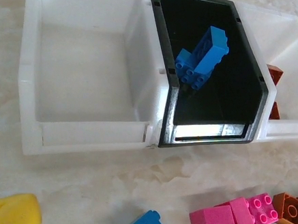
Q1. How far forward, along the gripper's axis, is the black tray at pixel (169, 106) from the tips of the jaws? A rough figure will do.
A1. 0.16 meters

